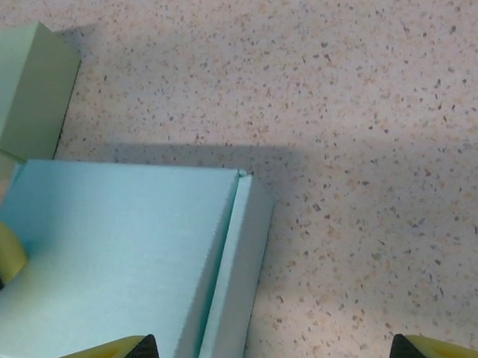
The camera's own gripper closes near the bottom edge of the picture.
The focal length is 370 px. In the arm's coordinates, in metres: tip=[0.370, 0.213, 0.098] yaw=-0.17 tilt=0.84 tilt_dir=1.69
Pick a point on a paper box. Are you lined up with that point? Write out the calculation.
Paper box: pixel (139, 249)
Where the gripper would land if lowered vertically: (329, 349)
Offset right in the image ≈ -0.073 m
Offset up in the image ≈ 0.043 m
Image right, in the arm's axes = (cos(yaw), sin(yaw)) = (cos(-0.17), sin(-0.17)) = (0.986, -0.169)
Image up, in the arm's axes = (-sin(yaw), cos(yaw)) = (0.169, 0.986)
Move = offset right × image right + offset up × image up = -0.073 × (0.986, -0.169) + 0.043 × (0.169, 0.986) = (-0.065, 0.055) m
New position = tip + move = (0.370, 0.213) + (-0.065, 0.055) = (0.305, 0.268) m
Distance to move = √((-0.065)² + 0.055²) = 0.085 m
Lined up (within 0.02 m)? 0.085 ≥ 0.02, so no
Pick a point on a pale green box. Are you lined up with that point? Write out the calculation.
Pale green box: pixel (23, 68)
Where the gripper would land if lowered vertically: (329, 349)
Offset right in the image ≈ -0.194 m
Offset up in the image ≈ 0.185 m
Image right, in the arm's axes = (cos(yaw), sin(yaw)) = (cos(-0.17), sin(-0.17)) = (0.986, -0.169)
Image up, in the arm's axes = (-sin(yaw), cos(yaw)) = (0.169, 0.986)
Move = offset right × image right + offset up × image up = -0.194 × (0.986, -0.169) + 0.185 × (0.169, 0.986) = (-0.160, 0.215) m
New position = tip + move = (0.370, 0.213) + (-0.160, 0.215) = (0.210, 0.428) m
Distance to move = √((-0.160)² + 0.215²) = 0.268 m
Lined up (within 0.02 m)? 0.268 ≥ 0.02, so no
